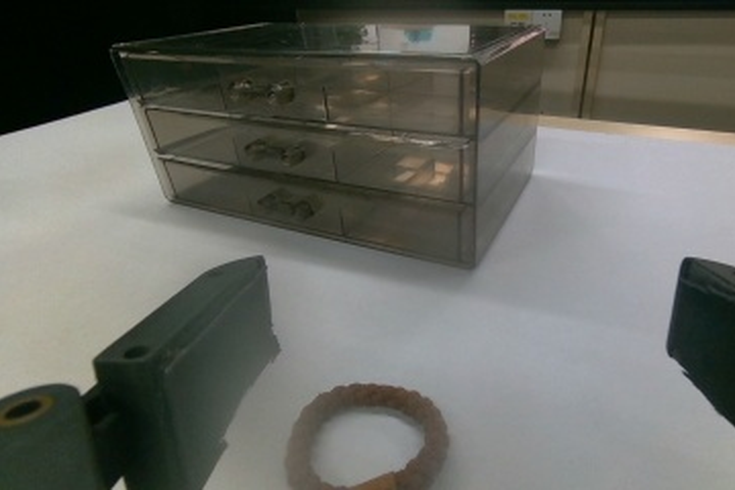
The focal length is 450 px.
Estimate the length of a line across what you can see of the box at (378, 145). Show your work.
True span ~ 25.4 cm
Edge pixels: (148, 145), (533, 145)
Span in the image = 533 - 148 = 385 px
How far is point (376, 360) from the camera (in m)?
0.18
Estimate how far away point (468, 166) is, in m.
0.20
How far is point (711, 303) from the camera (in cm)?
7.4
